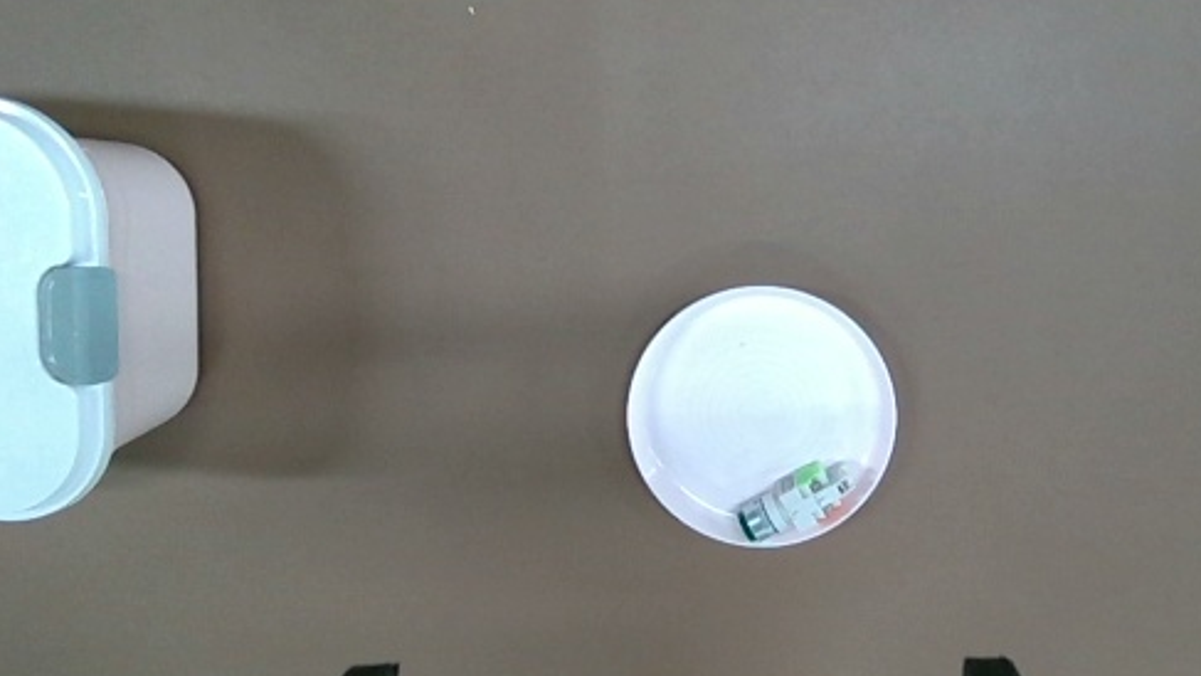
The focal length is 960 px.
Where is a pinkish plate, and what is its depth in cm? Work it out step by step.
Location: (741, 391)
Edges: (627, 418), (896, 418)
Span in the image = 896 - 627 = 269 px
Physical span ≈ 18.6 cm
Distance = focal length * physical span / span in the image = 960 * 18.6 / 269 = 66.4 cm
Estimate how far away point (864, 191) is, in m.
0.646
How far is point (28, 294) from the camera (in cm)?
51.3
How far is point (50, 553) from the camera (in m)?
0.706
